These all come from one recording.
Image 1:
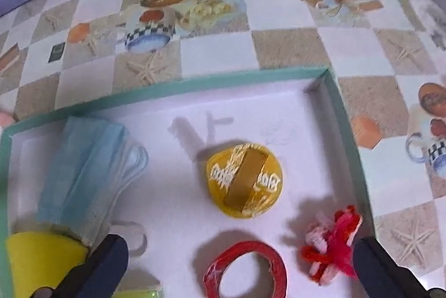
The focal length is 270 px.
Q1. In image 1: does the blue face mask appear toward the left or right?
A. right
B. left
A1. B.

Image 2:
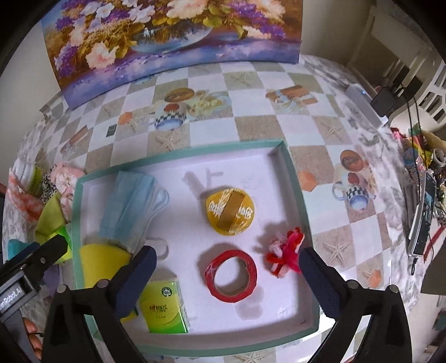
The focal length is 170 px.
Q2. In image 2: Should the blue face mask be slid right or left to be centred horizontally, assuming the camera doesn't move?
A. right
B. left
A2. A.

